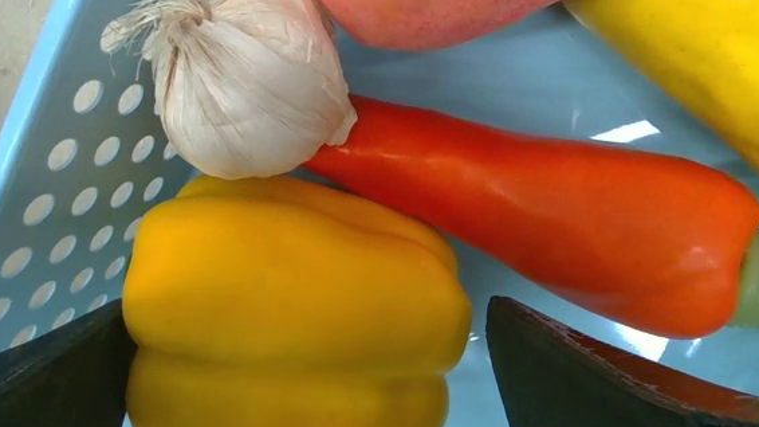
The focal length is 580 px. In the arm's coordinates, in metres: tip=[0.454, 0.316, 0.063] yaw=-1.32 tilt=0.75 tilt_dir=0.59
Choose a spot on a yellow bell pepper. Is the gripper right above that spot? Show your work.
Yellow bell pepper: at (297, 309)
Going straight down, the gripper lands at: (312, 311)
Error right in the image ≈ 0.005 m, ignoring height (the point only appears left of the landing spot because of the viewpoint)
Error up in the image ≈ 0.008 m
Image right, in the arm's axes = (cos(yaw), sin(yaw)) = (cos(-1.32), sin(-1.32)) = (0.248, -0.969)
Image up, in the arm's axes = (-sin(yaw), cos(yaw)) = (0.969, 0.248)
Move = error right × image right + error up × image up = 0.005 × (0.248, -0.969) + 0.008 × (0.969, 0.248) = (0.009, -0.003) m
Goal = tip + move = (0.454, 0.316) + (0.009, -0.003) = (0.463, 0.313) m
Distance to move = √(0.009² + (-0.003)²) = 0.009 m
Lined up (within 0.02 m)? 0.009 < 0.02, so yes
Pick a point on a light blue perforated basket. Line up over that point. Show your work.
Light blue perforated basket: at (83, 167)
Going straight down, the gripper lands at: (312, 311)
Error right in the image ≈ -0.053 m
Error up in the image ≈ 0.036 m
Image right, in the arm's axes = (cos(yaw), sin(yaw)) = (cos(-1.32), sin(-1.32)) = (0.248, -0.969)
Image up, in the arm's axes = (-sin(yaw), cos(yaw)) = (0.969, 0.248)
Move = error right × image right + error up × image up = -0.053 × (0.248, -0.969) + 0.036 × (0.969, 0.248) = (0.022, 0.060) m
Goal = tip + move = (0.454, 0.316) + (0.022, 0.060) = (0.476, 0.376) m
Distance to move = √(0.022² + 0.060²) = 0.064 m
Lined up already (within 0.02 m)? 0.064 ≥ 0.02, so no
